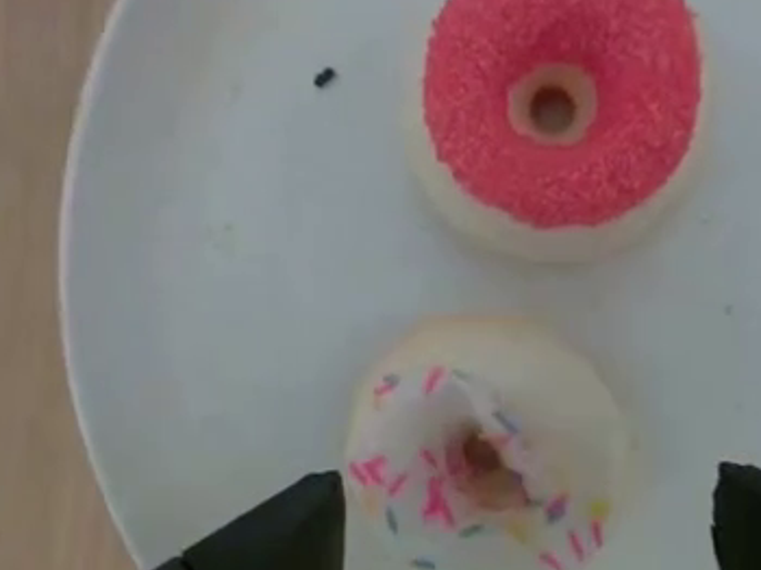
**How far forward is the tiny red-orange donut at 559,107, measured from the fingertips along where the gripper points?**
approximately 2.1 centimetres

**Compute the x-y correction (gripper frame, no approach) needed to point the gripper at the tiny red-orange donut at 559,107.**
right by 0.6 centimetres and up by 5.5 centimetres

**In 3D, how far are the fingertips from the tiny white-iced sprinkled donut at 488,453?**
approximately 1.4 centimetres

